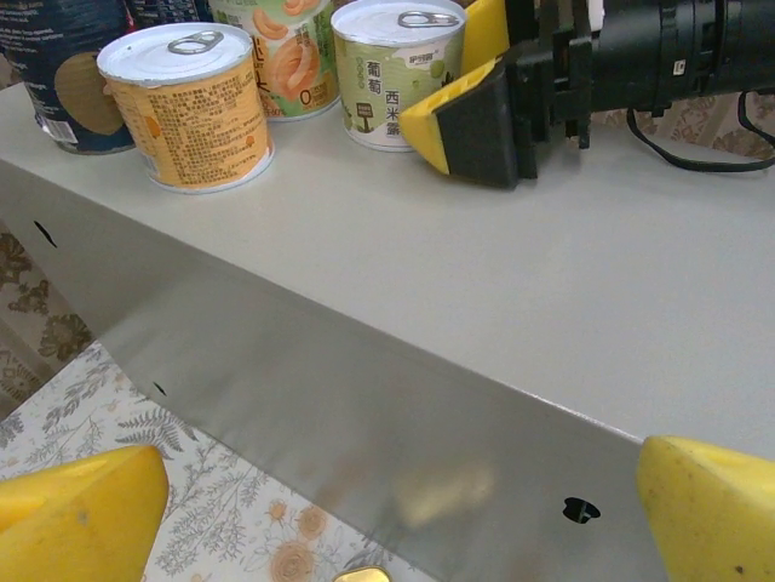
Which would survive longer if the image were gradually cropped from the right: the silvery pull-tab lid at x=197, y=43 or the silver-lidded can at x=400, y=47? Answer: the silvery pull-tab lid
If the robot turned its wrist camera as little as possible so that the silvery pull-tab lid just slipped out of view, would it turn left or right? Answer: right
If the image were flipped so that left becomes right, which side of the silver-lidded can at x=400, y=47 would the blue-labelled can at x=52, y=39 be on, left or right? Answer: right
